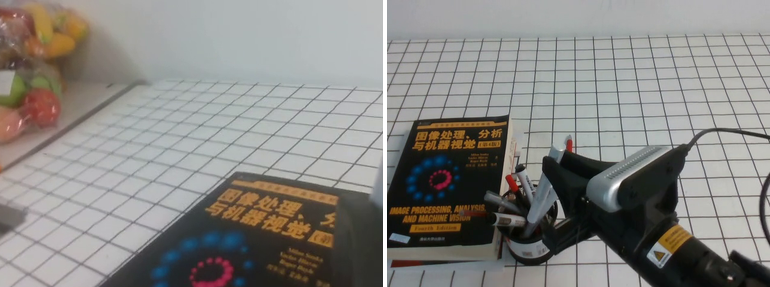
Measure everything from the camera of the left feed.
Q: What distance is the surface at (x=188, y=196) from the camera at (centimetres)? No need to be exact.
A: 62 centimetres.
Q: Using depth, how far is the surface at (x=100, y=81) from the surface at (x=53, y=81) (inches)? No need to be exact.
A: 7 inches.
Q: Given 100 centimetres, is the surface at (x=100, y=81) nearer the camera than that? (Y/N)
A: N.
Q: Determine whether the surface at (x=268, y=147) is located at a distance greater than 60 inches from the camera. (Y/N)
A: N.
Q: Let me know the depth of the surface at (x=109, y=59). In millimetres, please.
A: 1197 millimetres.
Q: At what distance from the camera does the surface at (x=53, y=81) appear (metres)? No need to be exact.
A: 1.10 metres.
